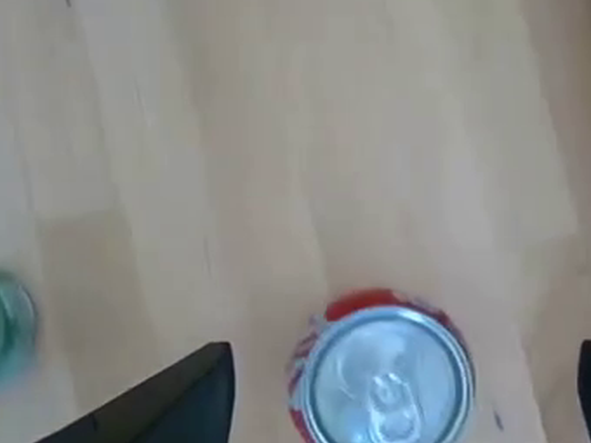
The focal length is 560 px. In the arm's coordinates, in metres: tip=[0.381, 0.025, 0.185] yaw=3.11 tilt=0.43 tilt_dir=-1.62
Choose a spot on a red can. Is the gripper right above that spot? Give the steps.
Red can: pixel (383, 391)
Spot straight below the gripper: (387, 348)
Error right in the image ≈ -0.002 m
Error up in the image ≈ -0.013 m
Image right, in the arm's axes = (cos(yaw), sin(yaw)) = (cos(3.11), sin(3.11)) = (-1.000, 0.032)
Image up, in the arm's axes = (-sin(yaw), cos(yaw)) = (-0.032, -1.000)
Move = error right * image right + error up * image up = -0.002 * (-1.000, 0.032) + (-0.013) * (-0.032, -1.000) = (0.002, 0.013) m
Target = tip + move = (0.381, 0.025) + (0.002, 0.013) = (0.383, 0.038) m
Length of the move = sqrt(0.002^2 + 0.013^2) = 0.013 m
Lined up (within 0.02 m)? 0.013 < 0.02, so yes
